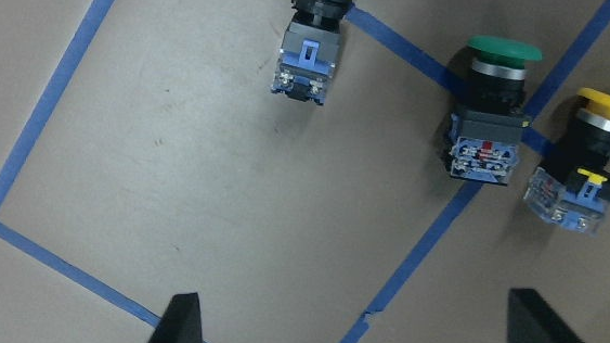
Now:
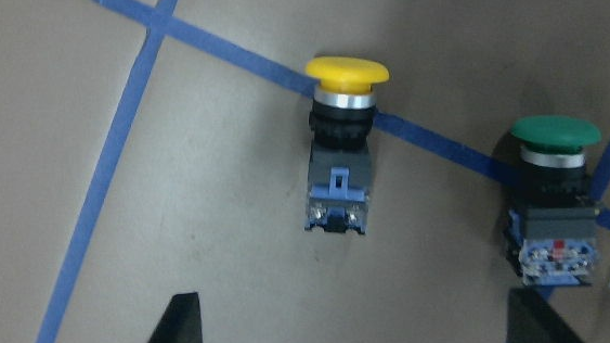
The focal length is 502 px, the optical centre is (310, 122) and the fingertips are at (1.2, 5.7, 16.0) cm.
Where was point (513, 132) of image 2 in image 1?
[469, 44]
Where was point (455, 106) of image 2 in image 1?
[423, 16]
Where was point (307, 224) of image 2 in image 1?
[274, 87]
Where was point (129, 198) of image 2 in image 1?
[114, 43]
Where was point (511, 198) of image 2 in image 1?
[456, 105]
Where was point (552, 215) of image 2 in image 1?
[486, 118]
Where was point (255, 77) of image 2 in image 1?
out of view
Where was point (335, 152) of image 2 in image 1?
[310, 26]
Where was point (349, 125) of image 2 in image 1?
[327, 5]
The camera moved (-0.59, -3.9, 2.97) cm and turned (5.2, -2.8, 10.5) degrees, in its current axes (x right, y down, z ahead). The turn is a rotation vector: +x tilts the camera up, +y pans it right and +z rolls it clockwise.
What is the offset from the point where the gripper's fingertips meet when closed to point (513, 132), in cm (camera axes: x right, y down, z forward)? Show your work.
In image 1: (469, 44)
Lens distortion: small
With the camera's turn undone = (469, 44) rotated by (-5.2, 2.8, -10.5) degrees = (481, 59)
Disparity in y = 59 − 132 = -73 px
Pixels from centre = 59 − 122 = -63 px
Depth = (focal length × move down − pixels from centre × move ahead) / disparity = (502 × (-3.9) − (-63) × 2.97) / (-73) = (-1957.8 − (-187.11)) / (-73) = -1770.69 / (-73) = 24.3 cm
Right of the camera = (x − centre x) × depth / focal length = (513 − 310) × 24.3 / 502 = 9.8 cm
Down from the camera = (y − centre y) × depth / focal length = (132 − 122) × 24.3 / 502 = 0.5 cm
Offset = (right, down, depth) − fingertips = (9.8, 0.5, 24.3) − (1.2, 5.7, 16.0) = (8.6, -5.2, 8.3) cm
Would the fingertips close on that exact spot? no
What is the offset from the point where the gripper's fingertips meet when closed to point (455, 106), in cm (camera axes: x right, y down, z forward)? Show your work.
In image 1: (423, 16)
Lens distortion: small
With the camera's turn undone = (423, 16) rotated by (-5.2, 2.8, -10.5) degrees = (430, 41)
Disparity in y = 41 − 106 = -65 px
Pixels from centre = 41 − 122 = -81 px
Depth = (focal length × move down − pixels from centre × move ahead) / disparity = (502 × (-3.9) − (-81) × 2.97) / (-65) = (-1957.8 − (-240.57)) / (-65) = -1717.23 / (-65) = 26.4 cm
Right of the camera = (x − centre x) × depth / focal length = (455 − 310) × 26.4 / 502 = 7.6 cm
Down from the camera = (y − centre y) × depth / focal length = (106 − 122) × 26.4 / 502 = -0.8 cm
Offset = (right, down, depth) − fingertips = (7.6, -0.8, 26.4) − (1.2, 5.7, 16.0) = (6.4, -6.5, 10.4) cm
Would the fingertips close on that exact spot? no
